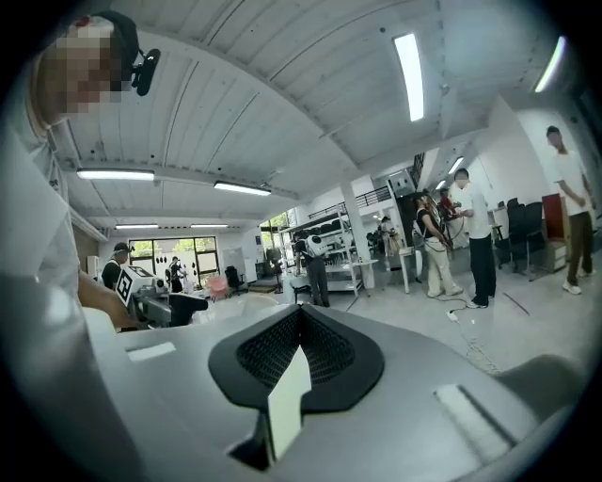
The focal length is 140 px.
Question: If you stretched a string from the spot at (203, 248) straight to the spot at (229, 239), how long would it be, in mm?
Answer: 1151 mm.

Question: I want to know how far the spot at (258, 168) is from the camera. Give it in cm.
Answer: 263.3 cm.

